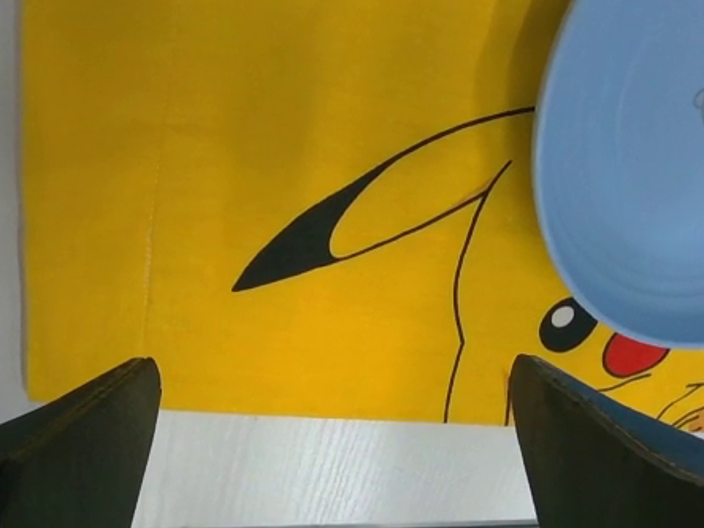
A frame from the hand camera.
how far till the fingertips are even with the plate at column 701, row 149
1: 5 in 2: 7 in
Answer: 1: 5 in
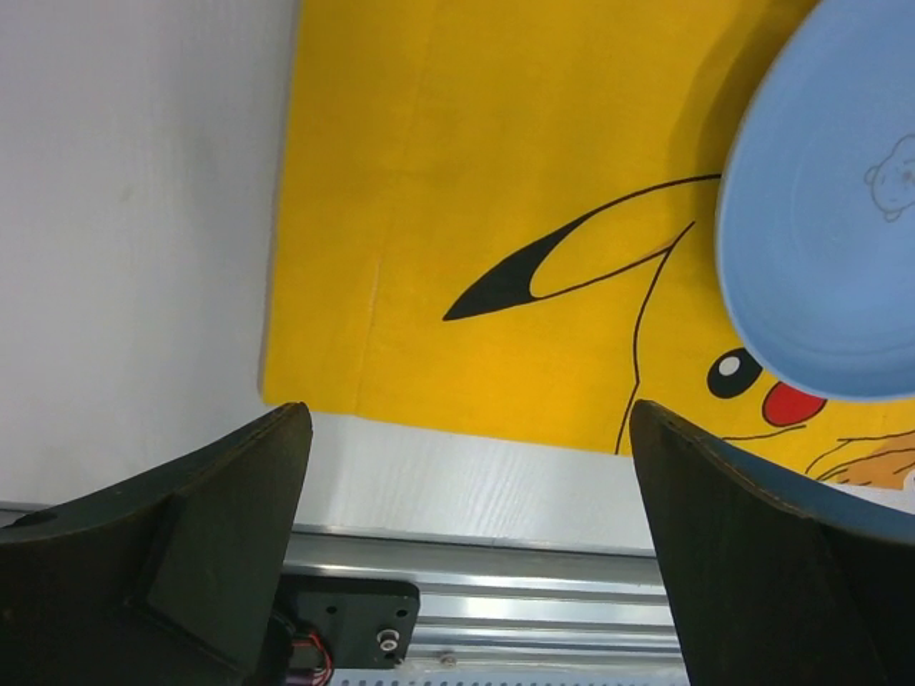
how far till the fingertips are even with the plate at column 844, row 200
1: 3 in 2: 5 in
Answer: 2: 5 in
